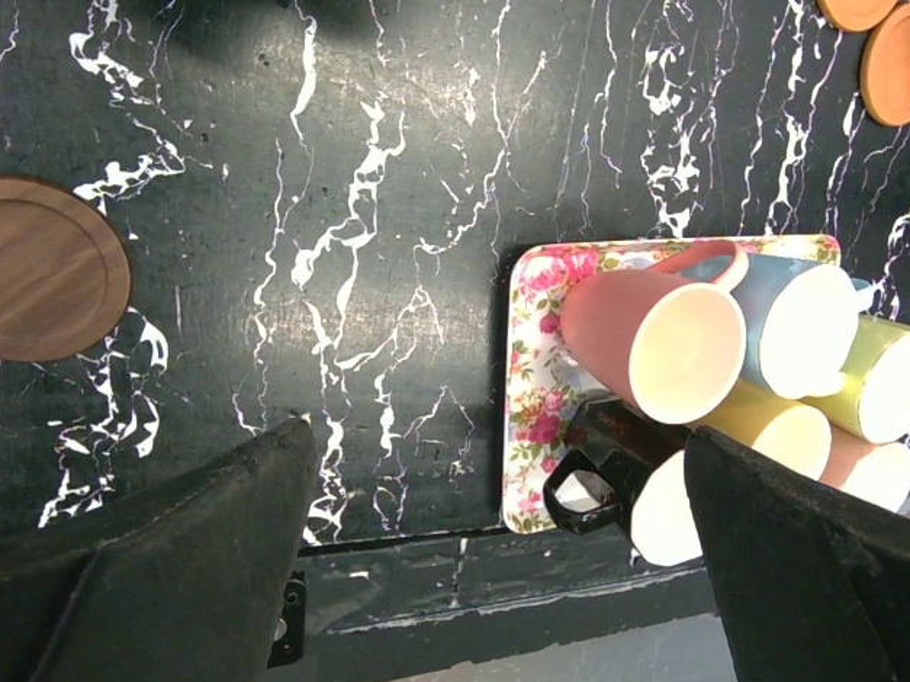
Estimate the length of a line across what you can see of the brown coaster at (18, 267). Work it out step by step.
Real size ≈ 8.8 cm
Edge pixels: (18, 179), (18, 360)
Size in pixels = 360 − 179 = 181 px
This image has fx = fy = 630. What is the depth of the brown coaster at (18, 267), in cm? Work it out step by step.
Distance = focal length × real size / size in pixels = 630 × 8.8 / 181 = 30.6 cm
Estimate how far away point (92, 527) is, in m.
0.081
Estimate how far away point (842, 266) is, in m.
0.538
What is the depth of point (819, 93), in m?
0.469
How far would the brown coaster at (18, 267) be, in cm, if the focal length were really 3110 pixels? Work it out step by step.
Distance = focal length × real size / size in pixels = 3110 × 8.8 / 181 = 151.2 cm
